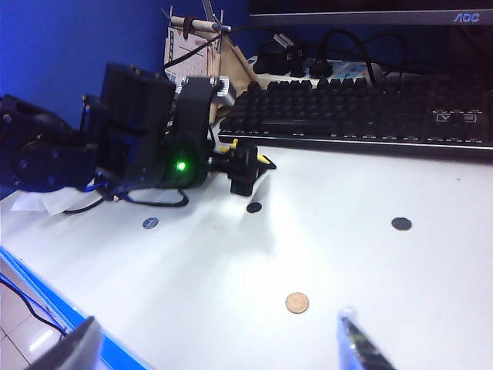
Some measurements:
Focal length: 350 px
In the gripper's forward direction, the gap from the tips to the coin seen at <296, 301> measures 14.9 cm.
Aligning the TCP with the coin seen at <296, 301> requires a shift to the right.
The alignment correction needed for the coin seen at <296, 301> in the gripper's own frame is 4.6 cm to the right and 16.9 cm down.
